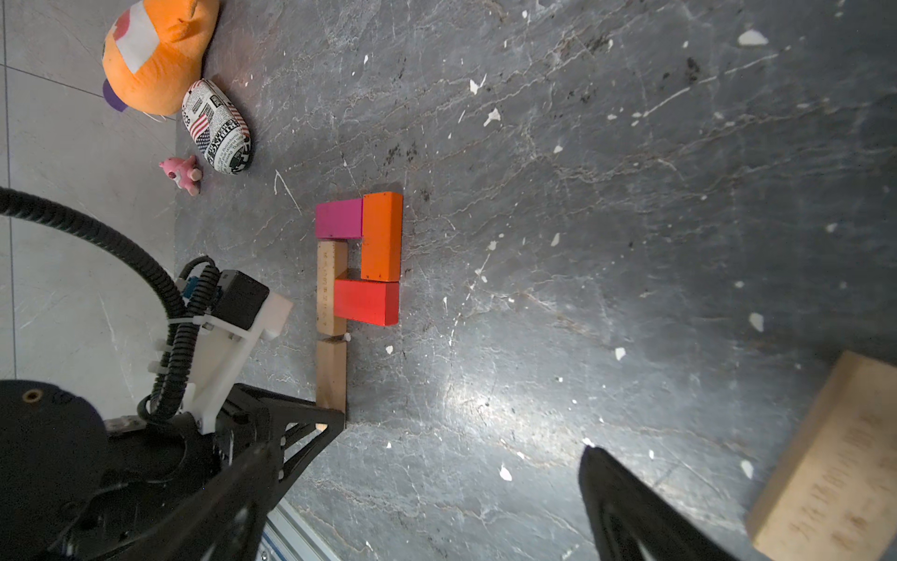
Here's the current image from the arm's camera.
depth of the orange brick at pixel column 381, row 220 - 22.8 cm
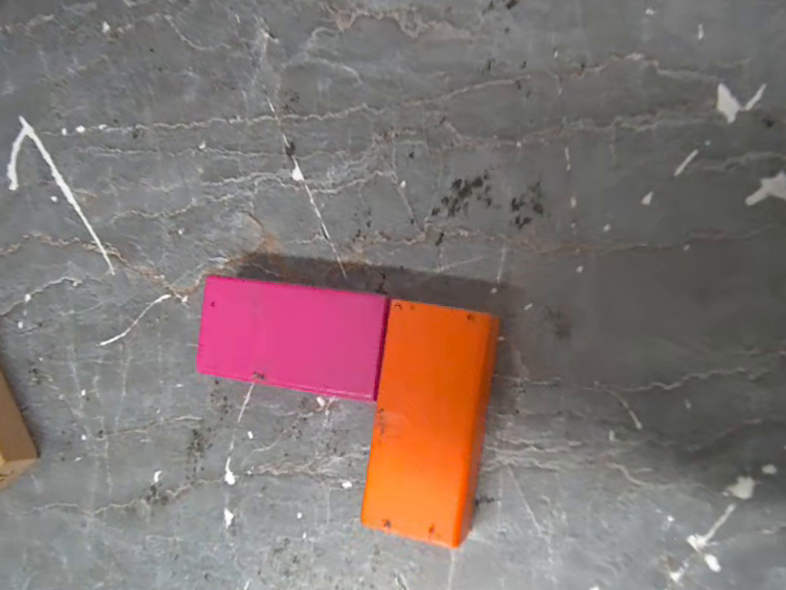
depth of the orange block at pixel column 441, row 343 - 17.6 cm
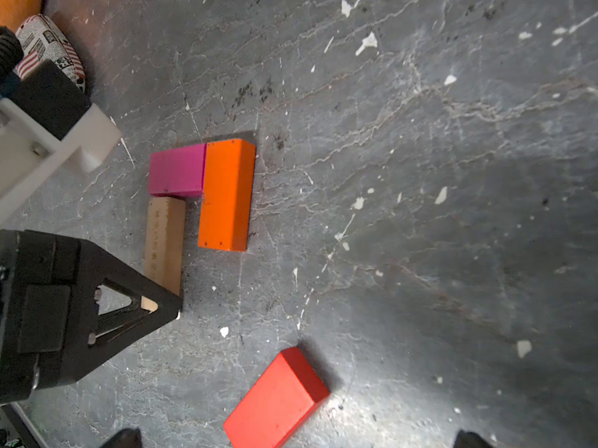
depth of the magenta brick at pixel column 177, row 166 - 21.2 cm
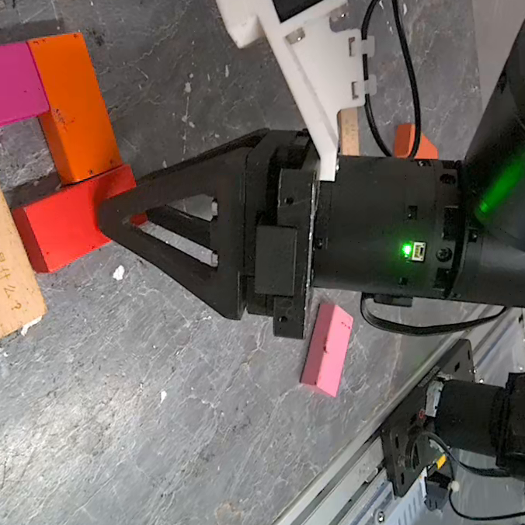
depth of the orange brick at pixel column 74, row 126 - 24.0 cm
